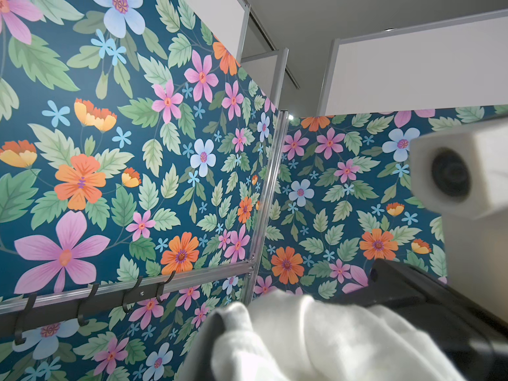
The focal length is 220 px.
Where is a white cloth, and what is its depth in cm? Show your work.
Pixel: (398, 362)
Opposite edges: (214, 342), (433, 342)
Size in pixels = 433 - 214 = 219 px
Real size ≈ 7.8 cm
Depth = focal length × real size / size in pixels = 220 × 7.8 / 219 = 7.8 cm
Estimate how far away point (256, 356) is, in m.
0.07
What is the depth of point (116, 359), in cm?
47.2
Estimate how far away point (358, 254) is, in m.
0.64
